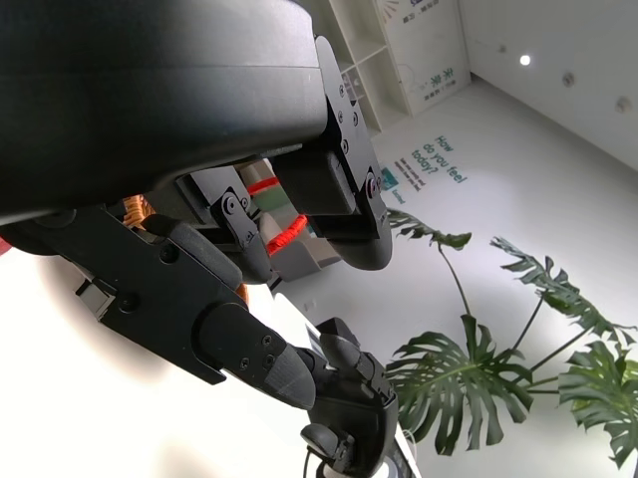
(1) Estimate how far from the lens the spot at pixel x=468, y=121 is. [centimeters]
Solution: 354
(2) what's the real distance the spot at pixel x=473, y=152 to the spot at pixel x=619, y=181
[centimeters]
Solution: 108
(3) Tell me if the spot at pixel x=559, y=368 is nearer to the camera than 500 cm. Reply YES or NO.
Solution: YES
